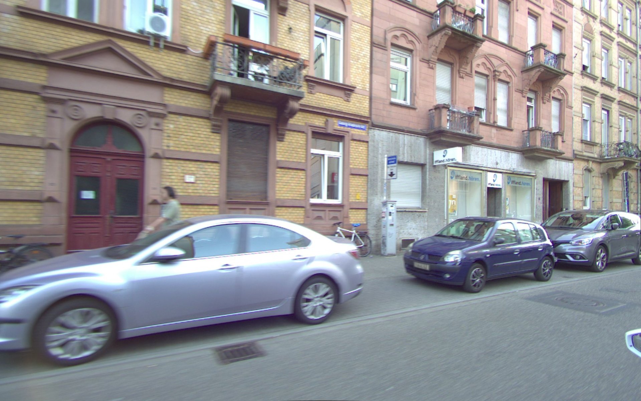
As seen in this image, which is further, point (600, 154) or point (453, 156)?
point (600, 154)

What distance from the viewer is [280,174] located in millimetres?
9452

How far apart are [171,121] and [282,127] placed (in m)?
2.86

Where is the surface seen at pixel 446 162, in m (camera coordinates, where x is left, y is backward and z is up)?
(-4.79, -12.75, 1.52)

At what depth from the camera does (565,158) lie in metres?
17.3

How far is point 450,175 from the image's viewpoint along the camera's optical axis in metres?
13.1

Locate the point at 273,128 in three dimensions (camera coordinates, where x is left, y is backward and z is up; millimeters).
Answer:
(1392, -9299, 2029)

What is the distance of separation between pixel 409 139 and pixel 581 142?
12.7 meters

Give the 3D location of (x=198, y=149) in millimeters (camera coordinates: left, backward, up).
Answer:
(3177, -8357, 1292)

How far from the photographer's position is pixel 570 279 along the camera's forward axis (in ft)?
24.7

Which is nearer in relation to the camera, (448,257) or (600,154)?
(448,257)

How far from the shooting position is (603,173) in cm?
1988

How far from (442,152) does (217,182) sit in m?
7.89

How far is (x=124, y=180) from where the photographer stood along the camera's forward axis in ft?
25.8

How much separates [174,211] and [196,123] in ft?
8.75

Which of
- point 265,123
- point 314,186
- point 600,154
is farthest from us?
point 600,154

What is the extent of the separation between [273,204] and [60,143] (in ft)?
16.3

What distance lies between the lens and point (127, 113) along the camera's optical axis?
7603mm

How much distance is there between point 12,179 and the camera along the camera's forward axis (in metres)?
6.67

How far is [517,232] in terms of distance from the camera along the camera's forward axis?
7341 mm

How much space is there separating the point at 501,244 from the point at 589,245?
3.80 meters

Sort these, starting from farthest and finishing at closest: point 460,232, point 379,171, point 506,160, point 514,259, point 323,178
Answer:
point 506,160
point 379,171
point 323,178
point 460,232
point 514,259
